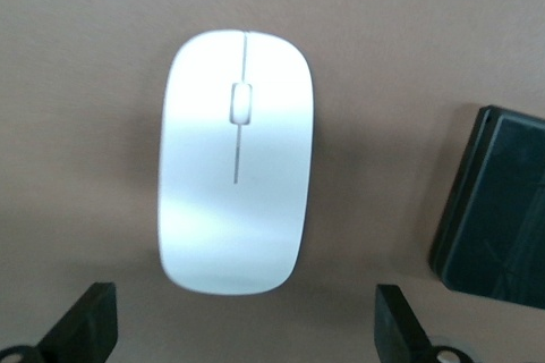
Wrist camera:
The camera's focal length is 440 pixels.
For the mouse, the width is 58 mm.
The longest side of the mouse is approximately 108 mm.
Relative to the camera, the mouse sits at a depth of 166 mm.
